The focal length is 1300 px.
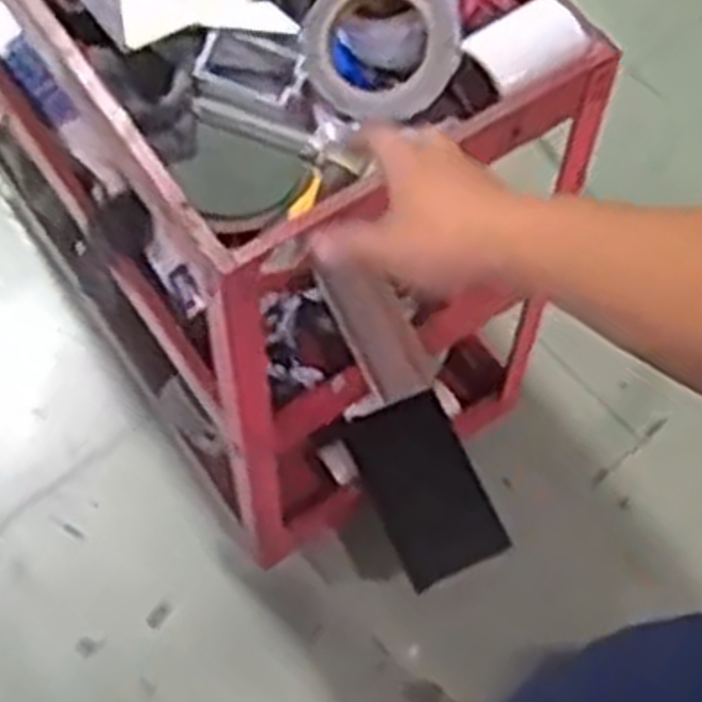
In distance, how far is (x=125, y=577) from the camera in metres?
1.532

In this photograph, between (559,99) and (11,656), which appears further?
(11,656)

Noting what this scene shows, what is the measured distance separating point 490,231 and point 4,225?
121.1 cm

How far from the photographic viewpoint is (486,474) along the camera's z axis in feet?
5.167

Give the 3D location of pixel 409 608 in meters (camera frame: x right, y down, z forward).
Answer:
(0.067, 0.293, 1.508)

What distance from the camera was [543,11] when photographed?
96.7cm

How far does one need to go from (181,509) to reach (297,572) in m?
0.161

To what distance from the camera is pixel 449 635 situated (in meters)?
1.503

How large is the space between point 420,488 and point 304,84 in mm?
559

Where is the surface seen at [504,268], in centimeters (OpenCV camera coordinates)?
(7.6, -4.1, 64.2)

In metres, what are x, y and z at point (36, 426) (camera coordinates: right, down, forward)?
(-0.388, 0.092, 1.602)

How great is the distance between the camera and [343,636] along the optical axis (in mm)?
1500

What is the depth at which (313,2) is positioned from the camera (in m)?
1.011

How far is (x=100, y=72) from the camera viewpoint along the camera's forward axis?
37.67 inches

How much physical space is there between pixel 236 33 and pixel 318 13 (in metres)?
0.065

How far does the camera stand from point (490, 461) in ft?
5.160

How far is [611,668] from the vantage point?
1.522 feet

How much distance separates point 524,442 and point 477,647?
0.816 ft

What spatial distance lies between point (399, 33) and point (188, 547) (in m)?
0.761

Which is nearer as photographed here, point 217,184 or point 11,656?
point 217,184
